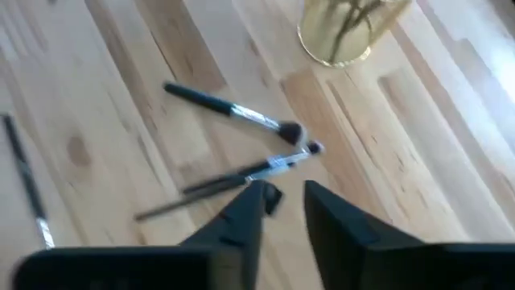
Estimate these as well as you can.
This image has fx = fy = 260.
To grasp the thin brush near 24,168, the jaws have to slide left.
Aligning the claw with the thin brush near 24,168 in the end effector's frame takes 225 mm to the left and 46 mm down.
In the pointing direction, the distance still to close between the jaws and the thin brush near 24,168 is 114 mm.
